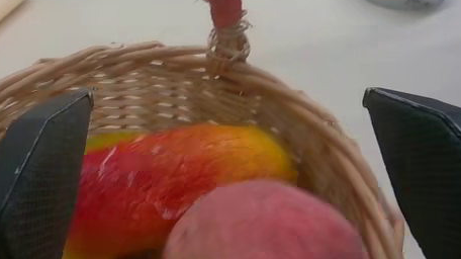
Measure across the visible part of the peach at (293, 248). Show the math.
Real size ≈ 5.9 cm
Opposite edges: (165, 248), (364, 248)
Apparent size = 364 - 165 = 199 px
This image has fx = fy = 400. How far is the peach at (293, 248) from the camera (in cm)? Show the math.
Depth = focal length · real size / apparent size = 400 · 5.9 / 199 = 11.9 cm
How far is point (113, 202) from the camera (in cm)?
15.4
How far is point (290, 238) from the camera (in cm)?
11.0
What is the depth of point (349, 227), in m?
0.118
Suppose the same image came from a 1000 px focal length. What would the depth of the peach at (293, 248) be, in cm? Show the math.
Depth = focal length · real size / apparent size = 1000 · 5.9 / 199 = 29.6 cm
